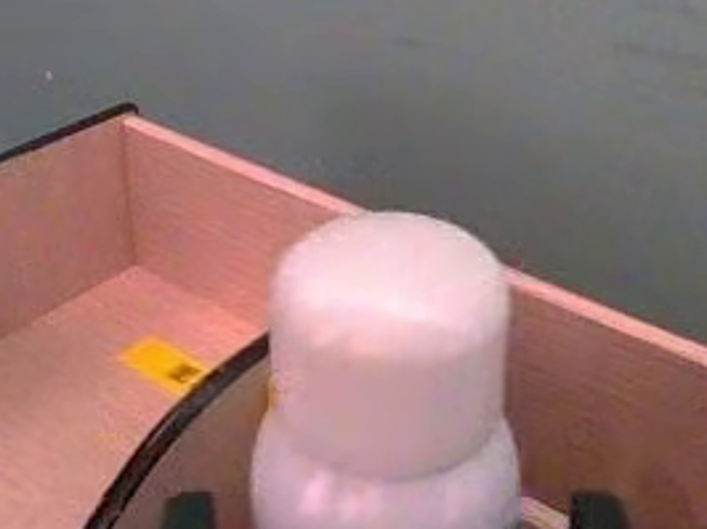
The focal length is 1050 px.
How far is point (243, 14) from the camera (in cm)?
40.4
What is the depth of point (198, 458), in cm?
22.2
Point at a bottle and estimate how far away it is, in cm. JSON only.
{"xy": [384, 479], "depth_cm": 15.3}
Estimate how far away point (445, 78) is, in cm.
35.8
